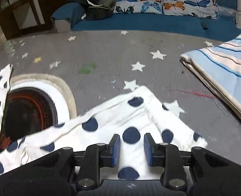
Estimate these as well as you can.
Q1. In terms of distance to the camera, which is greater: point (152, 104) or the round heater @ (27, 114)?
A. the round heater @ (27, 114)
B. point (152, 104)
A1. A.

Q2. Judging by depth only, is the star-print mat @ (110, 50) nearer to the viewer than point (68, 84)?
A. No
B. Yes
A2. A.

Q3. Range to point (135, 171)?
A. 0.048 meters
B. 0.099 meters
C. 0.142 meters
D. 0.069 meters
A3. C.

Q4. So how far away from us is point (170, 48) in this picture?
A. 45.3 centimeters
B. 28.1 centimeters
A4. B.

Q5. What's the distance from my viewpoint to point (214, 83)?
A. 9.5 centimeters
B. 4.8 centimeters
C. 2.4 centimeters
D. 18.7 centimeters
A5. D.

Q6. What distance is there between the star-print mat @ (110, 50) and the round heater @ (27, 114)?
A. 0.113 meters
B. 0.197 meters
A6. B.

